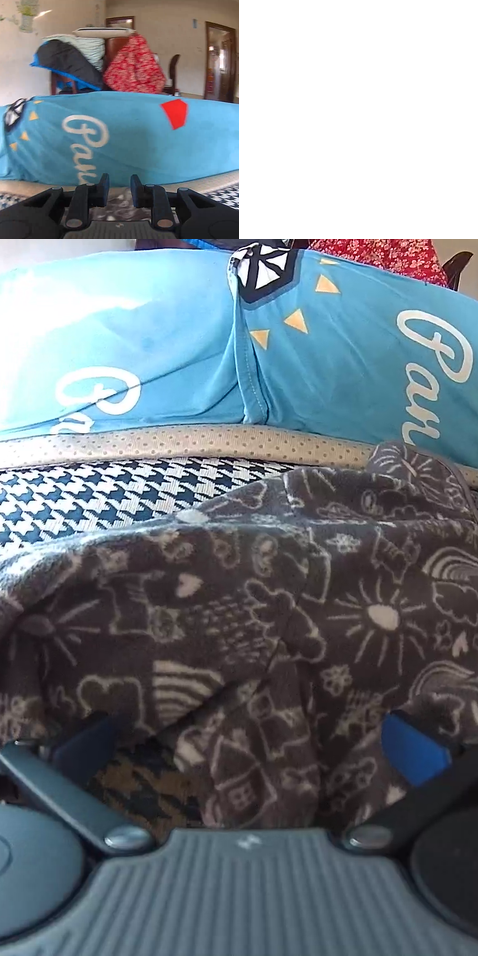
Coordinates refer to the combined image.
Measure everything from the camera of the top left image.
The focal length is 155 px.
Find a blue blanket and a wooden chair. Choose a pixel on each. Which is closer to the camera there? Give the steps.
Blue blanket: at (118, 132), depth ≈ 27.3 cm
Wooden chair: at (173, 68), depth ≈ 150.9 cm
Comparison: 27.3 < 150.9
Closer: blue blanket
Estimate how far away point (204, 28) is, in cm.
244.6
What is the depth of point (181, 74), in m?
3.08
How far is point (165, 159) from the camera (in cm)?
28.5
